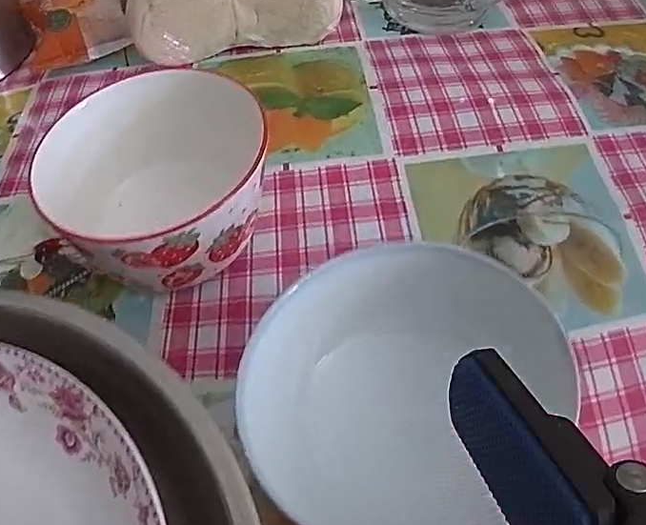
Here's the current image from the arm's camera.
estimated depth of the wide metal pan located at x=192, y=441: 17 cm
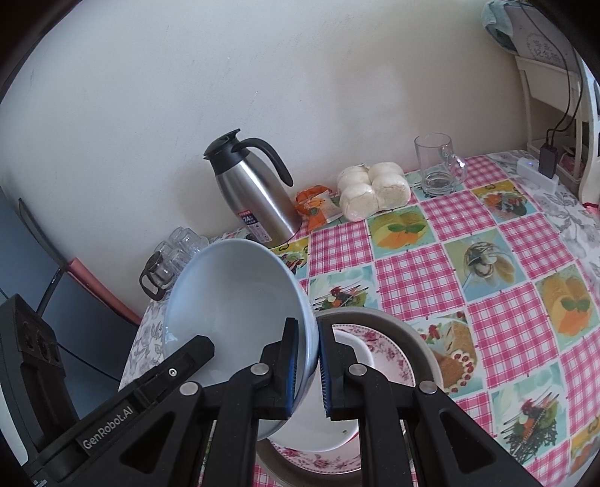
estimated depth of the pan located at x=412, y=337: 22 cm
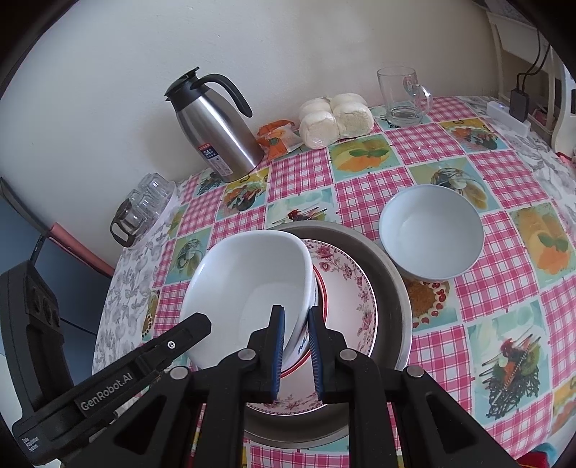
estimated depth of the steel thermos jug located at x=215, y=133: 39 cm
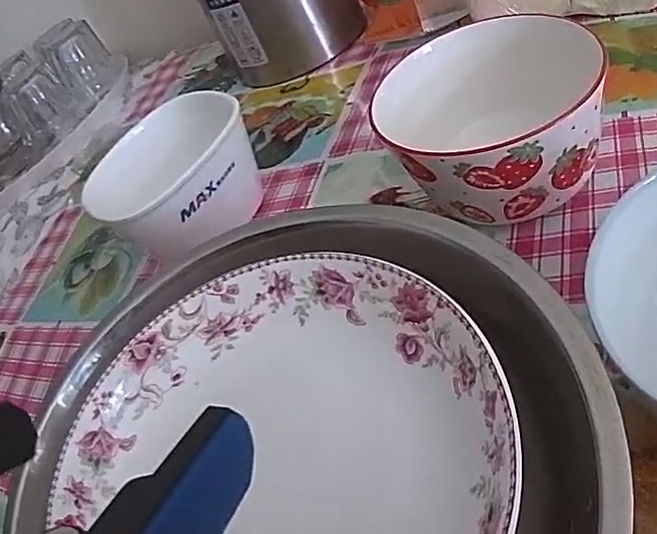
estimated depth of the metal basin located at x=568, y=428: 15 cm
